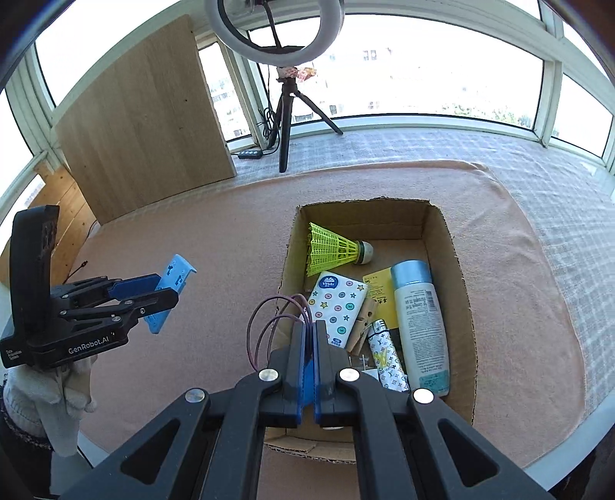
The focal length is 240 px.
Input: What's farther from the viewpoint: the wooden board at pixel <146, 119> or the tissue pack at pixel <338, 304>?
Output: the wooden board
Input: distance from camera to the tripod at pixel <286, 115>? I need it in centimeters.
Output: roughly 39.4 cm
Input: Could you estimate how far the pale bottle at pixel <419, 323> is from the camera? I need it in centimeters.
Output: roughly 20.3 cm
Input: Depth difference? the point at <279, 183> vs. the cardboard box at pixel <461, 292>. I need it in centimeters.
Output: roughly 24.2 cm
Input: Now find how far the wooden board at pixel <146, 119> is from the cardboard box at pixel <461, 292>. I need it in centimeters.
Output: roughly 64.1 cm
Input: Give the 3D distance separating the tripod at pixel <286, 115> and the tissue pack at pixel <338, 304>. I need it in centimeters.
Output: roughly 37.5 cm
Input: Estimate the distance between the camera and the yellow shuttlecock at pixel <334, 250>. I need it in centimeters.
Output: roughly 25.4 cm
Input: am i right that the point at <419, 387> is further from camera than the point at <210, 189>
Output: no
